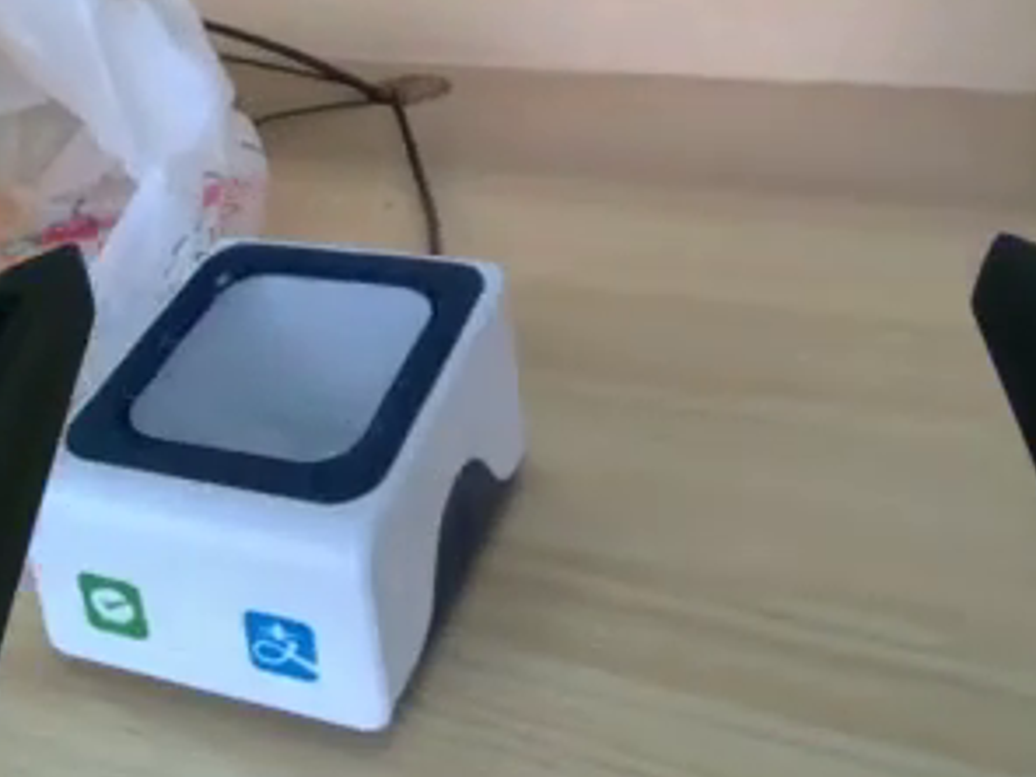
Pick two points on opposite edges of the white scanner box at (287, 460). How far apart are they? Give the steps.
Real span ≈ 12.4 cm
Opposite edges: (228, 696), (340, 251)
Span in the image = sqrt((340 - 228)^2 + (696 - 251)^2) = 459 px
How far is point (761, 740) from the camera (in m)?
0.261
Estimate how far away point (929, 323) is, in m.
0.388
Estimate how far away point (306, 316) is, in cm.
30.8
